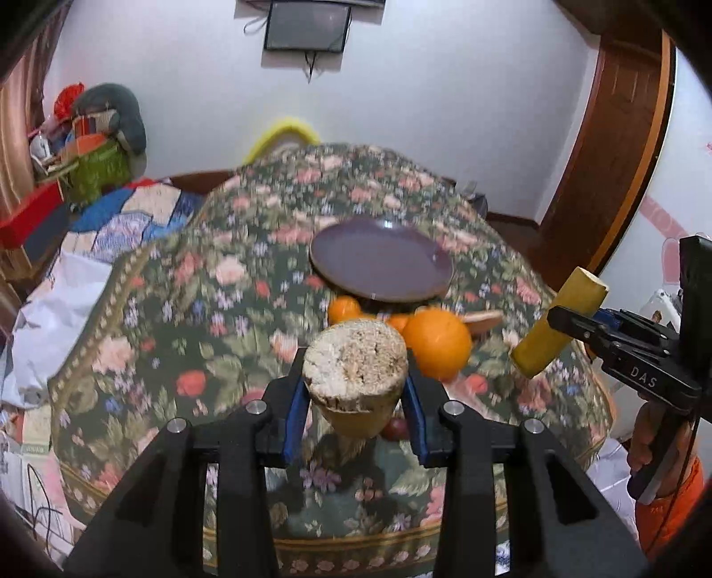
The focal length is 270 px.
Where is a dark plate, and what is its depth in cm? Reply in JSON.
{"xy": [384, 262], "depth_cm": 36.5}
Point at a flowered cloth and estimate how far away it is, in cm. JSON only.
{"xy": [201, 315], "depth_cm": 23.6}
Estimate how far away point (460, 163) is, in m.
1.613
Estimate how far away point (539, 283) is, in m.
0.441
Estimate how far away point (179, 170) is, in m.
1.252
